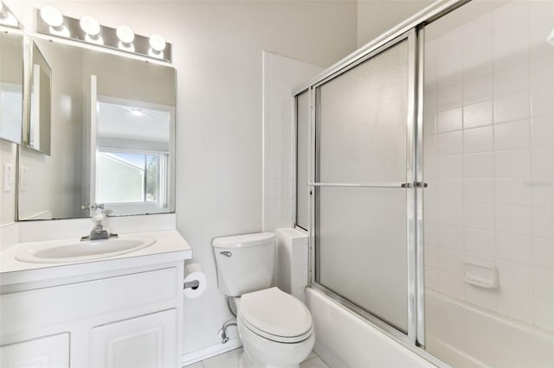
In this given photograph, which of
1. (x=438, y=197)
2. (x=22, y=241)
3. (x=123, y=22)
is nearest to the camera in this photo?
(x=22, y=241)

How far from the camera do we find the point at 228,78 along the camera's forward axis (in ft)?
5.32

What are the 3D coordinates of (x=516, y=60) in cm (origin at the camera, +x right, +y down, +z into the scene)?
(127, -66, 128)

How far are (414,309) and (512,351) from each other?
0.72 metres

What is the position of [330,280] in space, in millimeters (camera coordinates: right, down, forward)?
(346, 628, 1565)

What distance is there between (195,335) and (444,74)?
2322 millimetres

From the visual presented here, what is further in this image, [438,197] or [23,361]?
[438,197]

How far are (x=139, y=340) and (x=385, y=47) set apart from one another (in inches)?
66.4

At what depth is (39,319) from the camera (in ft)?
2.66

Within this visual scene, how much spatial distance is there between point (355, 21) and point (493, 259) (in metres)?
2.22

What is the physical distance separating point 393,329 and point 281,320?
0.53 meters

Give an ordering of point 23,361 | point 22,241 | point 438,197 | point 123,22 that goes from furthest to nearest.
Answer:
1. point 438,197
2. point 123,22
3. point 22,241
4. point 23,361

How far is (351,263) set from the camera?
1.42 meters

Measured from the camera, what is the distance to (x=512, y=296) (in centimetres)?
129

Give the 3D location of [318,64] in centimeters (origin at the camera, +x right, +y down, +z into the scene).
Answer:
(35, -100, 200)

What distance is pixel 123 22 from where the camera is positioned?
4.42ft

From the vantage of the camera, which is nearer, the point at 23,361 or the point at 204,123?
the point at 23,361

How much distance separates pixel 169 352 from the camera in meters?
1.02

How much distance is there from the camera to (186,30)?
1.50m

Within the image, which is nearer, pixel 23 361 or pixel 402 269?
pixel 23 361

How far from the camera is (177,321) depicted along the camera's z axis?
3.39 feet

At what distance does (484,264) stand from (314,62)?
182 centimetres

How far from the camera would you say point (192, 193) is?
1515mm
